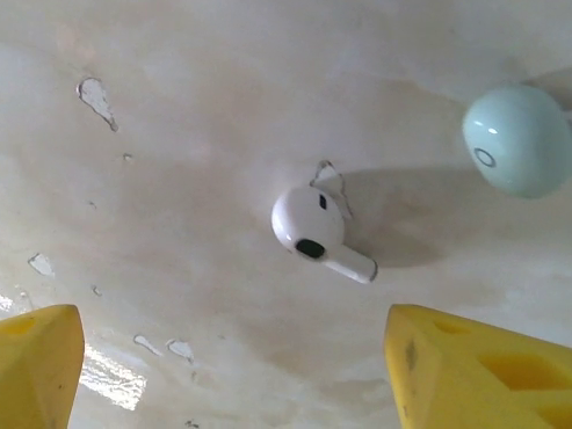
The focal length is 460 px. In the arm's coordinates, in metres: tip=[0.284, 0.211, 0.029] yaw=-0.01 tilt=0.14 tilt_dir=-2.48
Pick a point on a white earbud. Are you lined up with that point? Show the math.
White earbud: at (306, 217)
Spot straight below the gripper: (242, 255)
Gap right in the picture ≈ 0.014 m
Gap up in the picture ≈ 0.019 m
Picture right, in the arm's axes = (cos(yaw), sin(yaw)) = (cos(-0.01), sin(-0.01)) = (1.000, -0.010)
Picture up, in the arm's axes = (-sin(yaw), cos(yaw)) = (0.010, 1.000)
Move = gap right × picture right + gap up × picture up = 0.014 × (1.000, -0.010) + 0.019 × (0.010, 1.000) = (0.014, 0.019) m
Target = tip + move = (0.284, 0.211) + (0.014, 0.019) = (0.298, 0.230) m
Length of the move = √(0.014² + 0.019²) = 0.024 m
Lined up (within 0.02 m)? 0.024 ≥ 0.02, so no
